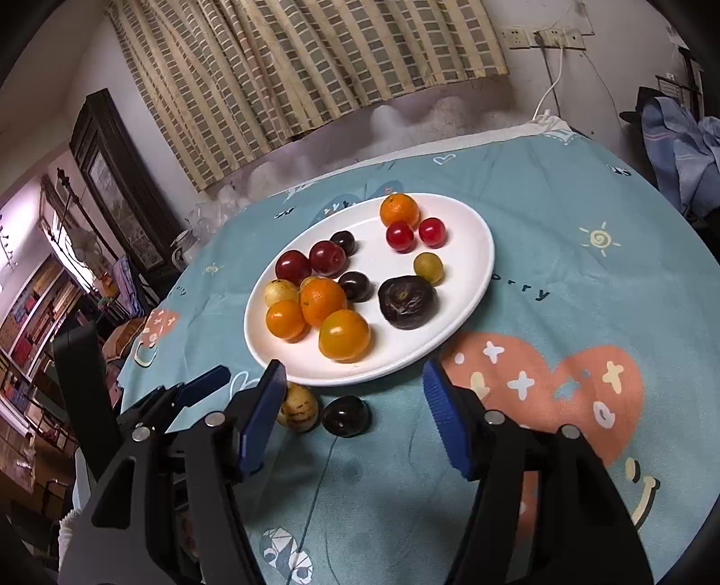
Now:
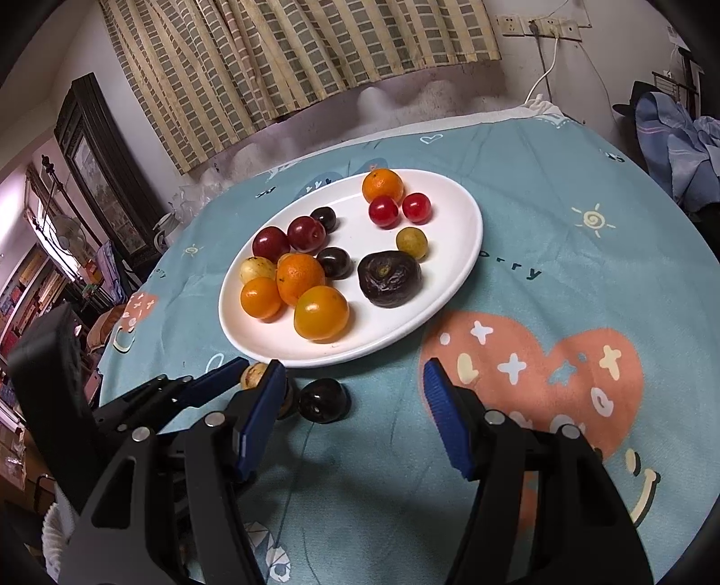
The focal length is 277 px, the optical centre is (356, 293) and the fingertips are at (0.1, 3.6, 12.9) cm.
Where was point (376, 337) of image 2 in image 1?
[396, 358]
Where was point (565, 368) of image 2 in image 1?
[569, 384]
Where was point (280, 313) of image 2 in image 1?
[304, 334]
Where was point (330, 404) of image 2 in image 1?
[352, 419]
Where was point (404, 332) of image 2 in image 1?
[422, 353]
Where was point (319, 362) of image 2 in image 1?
[343, 381]
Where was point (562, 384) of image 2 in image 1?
[566, 399]
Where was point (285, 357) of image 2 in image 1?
[310, 377]
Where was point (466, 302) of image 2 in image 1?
[479, 323]
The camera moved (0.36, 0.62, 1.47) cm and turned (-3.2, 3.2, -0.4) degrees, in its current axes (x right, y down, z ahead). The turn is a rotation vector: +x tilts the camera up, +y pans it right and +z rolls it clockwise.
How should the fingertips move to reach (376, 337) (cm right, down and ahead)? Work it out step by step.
Same point in image 1: (396, 358)
Lens distortion: small
Without the rotation = (396, 358) rotated by (3.2, -3.2, 0.4) degrees = (380, 342)
Disparity in y = 342 - 337 = 5 px, too small to triangulate
Depth by eye ~ 18.7 cm
Right of the camera = (x - centre x) * depth / focal length = (376 - 356) * 18.7 / 277 = 1.4 cm
Down from the camera = (y - centre y) * depth / focal length = (337 - 293) * 18.7 / 277 = 3.0 cm
Offset = (right, down, depth) - fingertips = (1.4, 3.0, 18.7) - (0.1, 3.6, 12.9) = (1.3, -0.6, 5.8) cm
Between the fingers? no
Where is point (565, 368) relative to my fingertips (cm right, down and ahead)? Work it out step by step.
Same point in image 1: (569, 384)
Lens distortion: too large to triangulate
Depth by eye ~ 11.9 cm
Right of the camera ~ 11.8 cm
Down from the camera ~ 4.2 cm
Offset = (right, down, depth) - fingertips = (11.8, 4.2, 11.9) - (0.1, 3.6, 12.9) = (11.7, 0.6, -1.0) cm
Between the fingers? no
